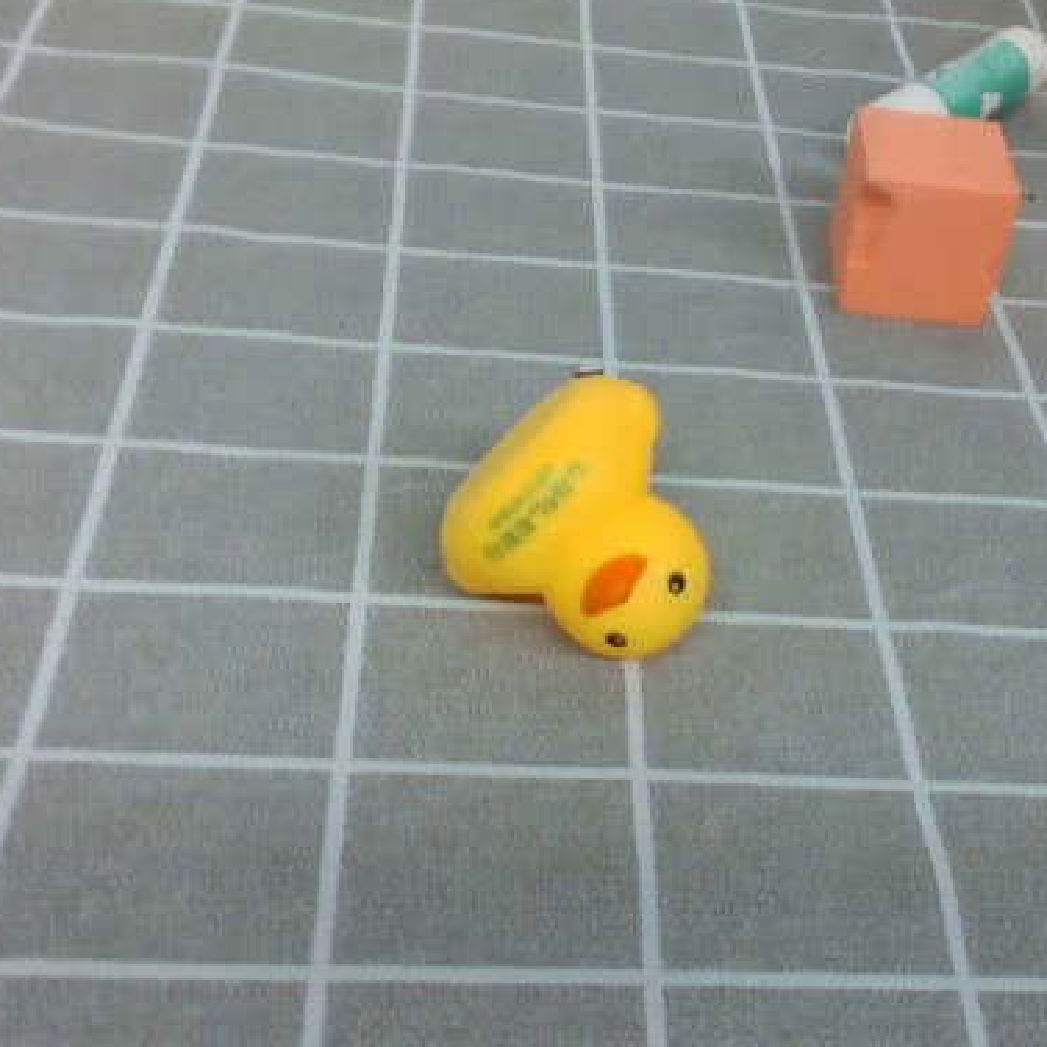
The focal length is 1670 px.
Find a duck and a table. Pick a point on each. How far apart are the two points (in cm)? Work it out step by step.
Duck: pixel (576, 531), depth ≈ 27.4 cm
Table: pixel (162, 790), depth ≈ 25.7 cm
Offset in the image plane ≈ 7.3 cm
Depth offset = 27.4 − 25.7 = 1.7 cm
Distance = √(offset in the image plane² + depth offset²) = √(7.3² + 1.7²) = 7.5 cm
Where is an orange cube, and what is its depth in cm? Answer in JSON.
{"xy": [928, 218], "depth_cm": 37.5}
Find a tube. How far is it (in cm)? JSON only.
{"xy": [978, 76], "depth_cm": 46.7}
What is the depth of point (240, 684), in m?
0.275
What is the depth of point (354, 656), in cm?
28.4
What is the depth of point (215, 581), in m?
0.292
